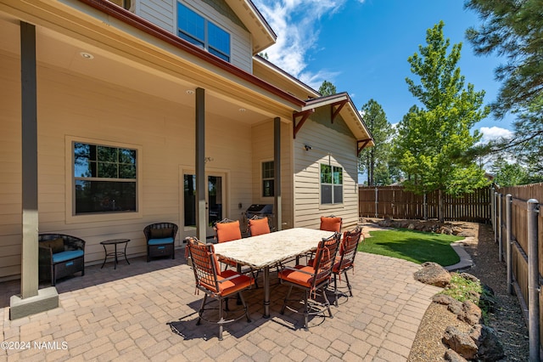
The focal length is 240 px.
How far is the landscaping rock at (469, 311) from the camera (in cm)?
297.5
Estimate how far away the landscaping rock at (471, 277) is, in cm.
422.3
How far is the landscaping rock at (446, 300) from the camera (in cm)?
335.9
